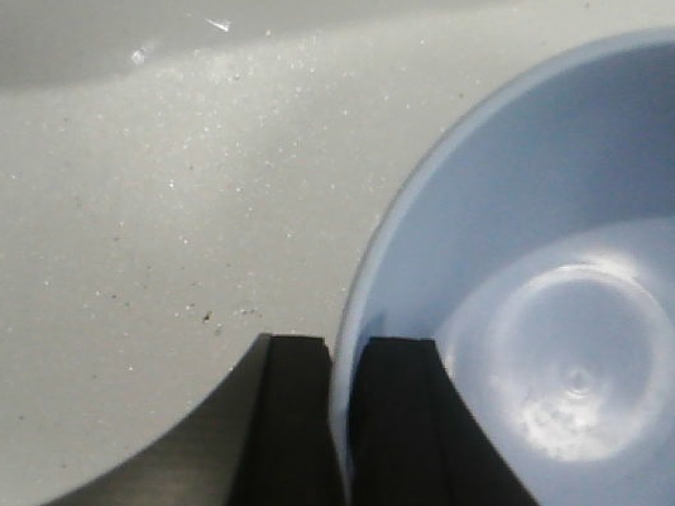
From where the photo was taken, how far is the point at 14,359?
157mm

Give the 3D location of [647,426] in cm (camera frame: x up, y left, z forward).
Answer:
(-4.3, -7.7, 15.5)

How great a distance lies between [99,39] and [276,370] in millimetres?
109

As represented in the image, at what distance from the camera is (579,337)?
0.511ft

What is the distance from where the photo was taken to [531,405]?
0.155 meters

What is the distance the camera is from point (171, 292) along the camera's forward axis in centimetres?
15.9

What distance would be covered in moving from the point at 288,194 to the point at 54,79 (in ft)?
0.220

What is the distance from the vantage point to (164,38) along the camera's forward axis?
0.163 metres

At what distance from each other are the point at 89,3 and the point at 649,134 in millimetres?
141

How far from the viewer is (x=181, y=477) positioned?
72 millimetres

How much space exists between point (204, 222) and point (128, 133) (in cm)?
3.0

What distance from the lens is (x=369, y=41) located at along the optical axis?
16.5 cm

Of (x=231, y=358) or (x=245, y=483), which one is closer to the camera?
(x=245, y=483)

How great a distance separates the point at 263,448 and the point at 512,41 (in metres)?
0.130

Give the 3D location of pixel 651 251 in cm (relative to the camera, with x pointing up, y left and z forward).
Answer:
(0.0, -7.7, 15.3)

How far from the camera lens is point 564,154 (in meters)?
0.136

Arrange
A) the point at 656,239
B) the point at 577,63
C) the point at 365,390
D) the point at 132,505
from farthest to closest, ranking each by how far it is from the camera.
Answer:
the point at 656,239 > the point at 577,63 > the point at 365,390 > the point at 132,505

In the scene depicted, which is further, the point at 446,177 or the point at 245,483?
the point at 446,177

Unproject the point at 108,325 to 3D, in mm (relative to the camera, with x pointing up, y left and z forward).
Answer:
(-18, 58, 158)

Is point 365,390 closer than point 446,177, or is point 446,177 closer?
point 365,390

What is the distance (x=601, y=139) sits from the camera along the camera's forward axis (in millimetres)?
133

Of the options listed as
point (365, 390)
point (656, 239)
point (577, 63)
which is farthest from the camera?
point (656, 239)

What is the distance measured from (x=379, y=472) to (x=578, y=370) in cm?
9.5
